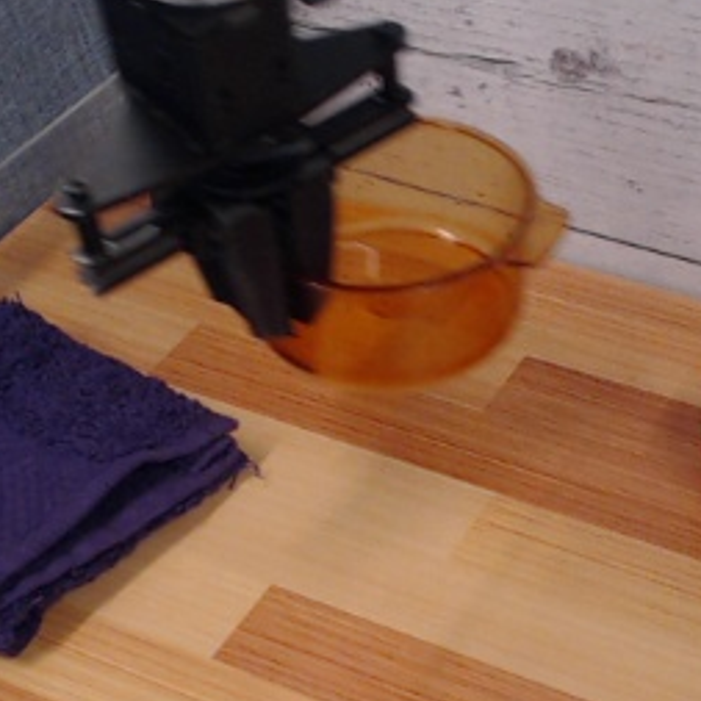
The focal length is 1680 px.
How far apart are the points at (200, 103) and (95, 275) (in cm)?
5.0
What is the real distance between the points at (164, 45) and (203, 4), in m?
0.03
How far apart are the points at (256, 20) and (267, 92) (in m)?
0.02
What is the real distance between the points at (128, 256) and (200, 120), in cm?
3.9
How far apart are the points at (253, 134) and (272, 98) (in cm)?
1.0
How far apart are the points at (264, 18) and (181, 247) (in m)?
0.06
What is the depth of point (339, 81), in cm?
42.8
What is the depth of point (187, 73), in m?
0.40
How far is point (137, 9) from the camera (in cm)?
39.8
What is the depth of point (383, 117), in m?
0.45
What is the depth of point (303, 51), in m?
0.44
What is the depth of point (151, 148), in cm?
41.4
